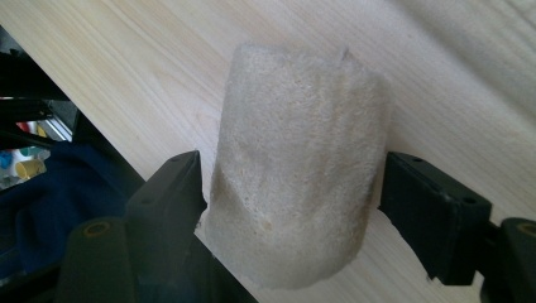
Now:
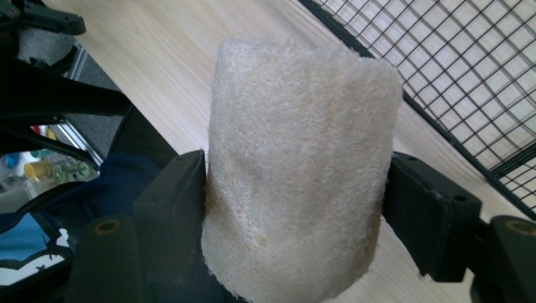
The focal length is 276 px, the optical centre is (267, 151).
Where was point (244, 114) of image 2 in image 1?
moved
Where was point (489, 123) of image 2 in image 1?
out of view
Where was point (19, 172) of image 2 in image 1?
[13, 172]
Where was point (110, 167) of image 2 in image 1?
[51, 161]
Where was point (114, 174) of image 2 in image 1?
[52, 172]
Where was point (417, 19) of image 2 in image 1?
out of view
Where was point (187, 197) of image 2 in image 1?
on the gripper
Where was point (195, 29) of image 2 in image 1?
out of view
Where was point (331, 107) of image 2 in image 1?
moved
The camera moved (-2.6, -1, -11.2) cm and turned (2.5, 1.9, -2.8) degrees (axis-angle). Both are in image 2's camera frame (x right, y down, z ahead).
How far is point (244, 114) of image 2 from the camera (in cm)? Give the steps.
Match in image 1: it moved, so can't triangulate
Estimated depth ≈ 7.2 cm
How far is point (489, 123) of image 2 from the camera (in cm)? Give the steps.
Match in image 1: out of view, so can't triangulate
Estimated depth ≈ 19.9 cm
